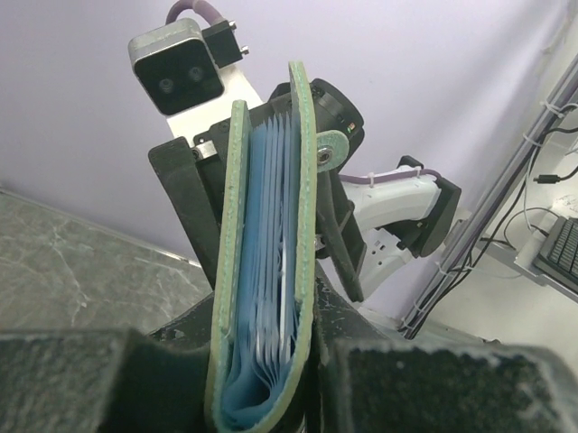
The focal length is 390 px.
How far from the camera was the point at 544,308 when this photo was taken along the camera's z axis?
39.51 inches

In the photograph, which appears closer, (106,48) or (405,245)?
(405,245)

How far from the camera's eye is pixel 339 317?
8.7 cm

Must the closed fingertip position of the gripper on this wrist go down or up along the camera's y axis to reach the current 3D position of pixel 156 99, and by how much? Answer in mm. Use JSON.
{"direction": "up", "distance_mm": 85}

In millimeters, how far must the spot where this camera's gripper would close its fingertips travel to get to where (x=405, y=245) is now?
424

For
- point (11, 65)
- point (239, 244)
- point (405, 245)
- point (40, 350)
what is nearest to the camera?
point (40, 350)

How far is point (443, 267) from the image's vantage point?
79.0cm

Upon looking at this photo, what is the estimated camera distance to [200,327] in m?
0.081

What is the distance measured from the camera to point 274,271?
0.084 m

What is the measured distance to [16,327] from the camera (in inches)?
23.96

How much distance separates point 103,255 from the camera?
79.5 centimetres

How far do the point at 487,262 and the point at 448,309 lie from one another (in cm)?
25.3

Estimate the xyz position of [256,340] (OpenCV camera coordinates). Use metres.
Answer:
(-0.006, 0.023, 0.074)

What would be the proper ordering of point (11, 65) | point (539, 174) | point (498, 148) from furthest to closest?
point (11, 65) → point (498, 148) → point (539, 174)

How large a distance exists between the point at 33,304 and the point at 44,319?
39 mm

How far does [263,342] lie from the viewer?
0.072 m

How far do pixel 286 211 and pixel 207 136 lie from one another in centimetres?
15.3

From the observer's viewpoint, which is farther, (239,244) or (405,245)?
(405,245)

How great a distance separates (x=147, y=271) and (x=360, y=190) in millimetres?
537

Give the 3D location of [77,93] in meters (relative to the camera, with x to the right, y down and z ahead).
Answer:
(-0.419, -0.244, 0.782)

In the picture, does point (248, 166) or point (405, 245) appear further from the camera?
point (405, 245)

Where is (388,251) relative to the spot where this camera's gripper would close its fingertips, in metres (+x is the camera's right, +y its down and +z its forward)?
(0.142, 0.031, 0.398)

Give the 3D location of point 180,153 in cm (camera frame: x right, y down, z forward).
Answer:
(-5.8, -3.3, 21.0)

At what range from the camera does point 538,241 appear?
667 millimetres

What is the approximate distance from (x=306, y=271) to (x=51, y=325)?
0.690 metres

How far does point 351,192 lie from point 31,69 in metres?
0.725

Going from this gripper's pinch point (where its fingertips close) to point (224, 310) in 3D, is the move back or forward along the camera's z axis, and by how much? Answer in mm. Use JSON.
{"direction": "back", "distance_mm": 70}
